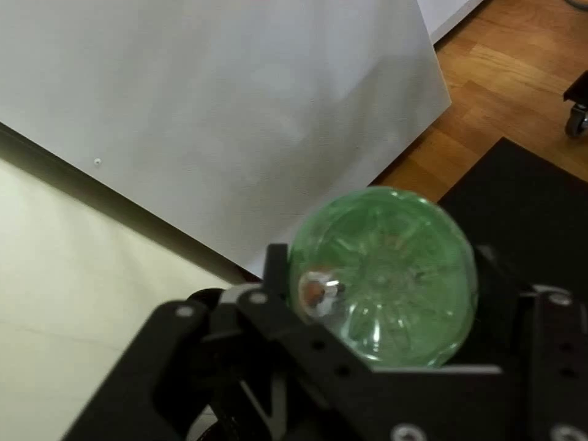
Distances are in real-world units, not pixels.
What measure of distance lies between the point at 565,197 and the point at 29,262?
69.8cm

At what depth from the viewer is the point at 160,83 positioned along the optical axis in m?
0.768

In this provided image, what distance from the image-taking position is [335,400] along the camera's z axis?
0.257 feet

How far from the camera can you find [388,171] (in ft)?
4.292

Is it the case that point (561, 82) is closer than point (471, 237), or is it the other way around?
point (471, 237)

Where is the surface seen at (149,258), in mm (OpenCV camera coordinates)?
(-285, 76, 887)

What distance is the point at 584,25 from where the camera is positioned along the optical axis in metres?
1.194

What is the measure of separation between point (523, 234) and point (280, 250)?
0.558 meters

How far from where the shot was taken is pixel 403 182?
126.8cm

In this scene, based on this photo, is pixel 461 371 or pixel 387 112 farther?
pixel 387 112

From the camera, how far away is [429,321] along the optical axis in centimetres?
14.0

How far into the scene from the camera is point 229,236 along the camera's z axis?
107.1cm

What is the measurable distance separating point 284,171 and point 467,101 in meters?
0.607

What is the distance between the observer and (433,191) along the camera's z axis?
1.213 meters

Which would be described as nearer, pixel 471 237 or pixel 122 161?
pixel 471 237

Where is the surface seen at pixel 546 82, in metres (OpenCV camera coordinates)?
(0.661, -0.363, 1.184)

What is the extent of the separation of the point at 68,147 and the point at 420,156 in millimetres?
909
